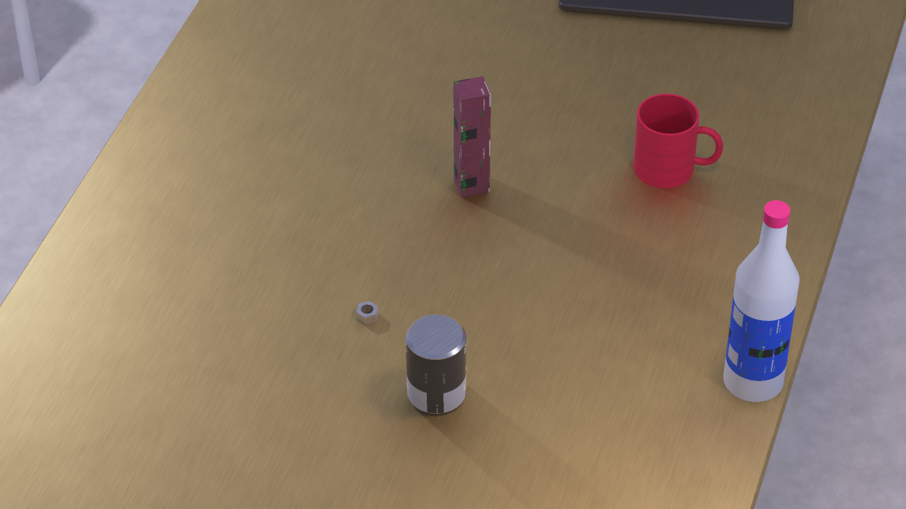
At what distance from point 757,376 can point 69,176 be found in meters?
1.75

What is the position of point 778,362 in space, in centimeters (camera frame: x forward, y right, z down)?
(280.0, 40.0, 13.3)

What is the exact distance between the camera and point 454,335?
2.77 m

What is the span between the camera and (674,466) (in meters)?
2.77

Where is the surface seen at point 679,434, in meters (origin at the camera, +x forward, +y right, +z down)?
(2.808, 0.279, 0.222)

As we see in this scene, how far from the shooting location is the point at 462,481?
108.57 inches

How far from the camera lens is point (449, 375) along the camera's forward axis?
9.122 feet

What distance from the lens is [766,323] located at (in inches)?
107.87

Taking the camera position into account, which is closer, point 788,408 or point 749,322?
point 749,322

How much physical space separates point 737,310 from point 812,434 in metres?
1.03

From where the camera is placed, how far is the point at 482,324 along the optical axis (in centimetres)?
293.7

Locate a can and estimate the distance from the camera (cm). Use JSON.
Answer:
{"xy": [436, 363], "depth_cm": 275.9}

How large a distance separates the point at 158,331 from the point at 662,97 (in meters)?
0.75

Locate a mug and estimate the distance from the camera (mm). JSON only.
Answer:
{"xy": [669, 141], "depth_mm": 3049}

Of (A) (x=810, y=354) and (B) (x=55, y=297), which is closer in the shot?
(B) (x=55, y=297)

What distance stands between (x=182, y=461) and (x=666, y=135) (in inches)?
30.93

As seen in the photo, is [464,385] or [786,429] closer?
[464,385]

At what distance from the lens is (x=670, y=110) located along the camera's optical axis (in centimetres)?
311.7

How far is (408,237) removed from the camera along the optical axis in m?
3.05
